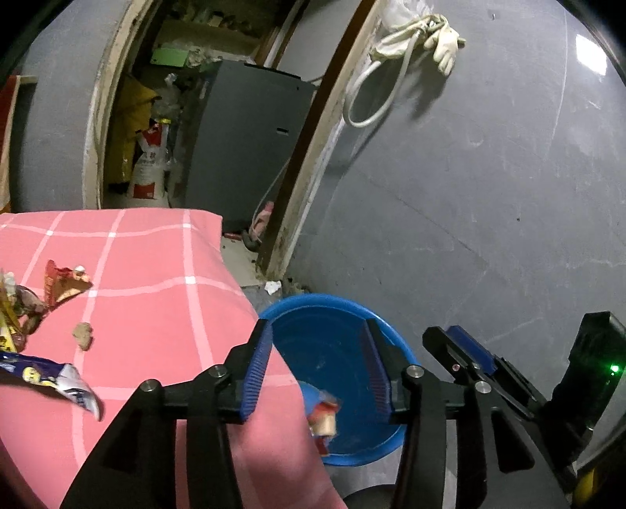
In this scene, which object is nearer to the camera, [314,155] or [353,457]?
[353,457]

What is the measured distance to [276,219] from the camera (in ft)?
3.13

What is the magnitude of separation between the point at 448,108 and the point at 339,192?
19.81 inches

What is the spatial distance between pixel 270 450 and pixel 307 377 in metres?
0.41

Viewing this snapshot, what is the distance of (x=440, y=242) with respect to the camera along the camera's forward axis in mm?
591

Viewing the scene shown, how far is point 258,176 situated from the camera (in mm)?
1088

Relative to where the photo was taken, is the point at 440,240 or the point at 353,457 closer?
the point at 353,457

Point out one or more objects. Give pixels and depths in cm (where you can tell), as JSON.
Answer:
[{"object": "blue basin", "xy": [352, 309], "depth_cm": 40.0}, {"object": "pink checked cloth", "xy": [157, 274], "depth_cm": 19.4}, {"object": "red-orange wrapper", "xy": [65, 284]}, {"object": "blue-white wrapper", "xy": [51, 378]}, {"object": "brown crumb", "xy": [83, 335]}, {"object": "grey wall", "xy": [470, 196], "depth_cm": 51.2}]

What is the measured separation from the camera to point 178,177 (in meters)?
1.03

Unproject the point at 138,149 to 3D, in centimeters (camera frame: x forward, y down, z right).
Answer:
(103.5, -69.0, -106.0)

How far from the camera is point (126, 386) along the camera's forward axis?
4.19 inches

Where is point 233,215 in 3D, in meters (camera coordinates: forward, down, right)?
(1.146, -0.243, -0.408)

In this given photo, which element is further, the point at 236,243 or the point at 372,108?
the point at 236,243

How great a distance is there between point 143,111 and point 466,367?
64.40 inches

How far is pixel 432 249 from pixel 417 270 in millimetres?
79

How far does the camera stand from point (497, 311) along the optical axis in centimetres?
47.0

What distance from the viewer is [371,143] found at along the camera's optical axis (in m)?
0.74

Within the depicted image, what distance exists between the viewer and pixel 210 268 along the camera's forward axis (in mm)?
231
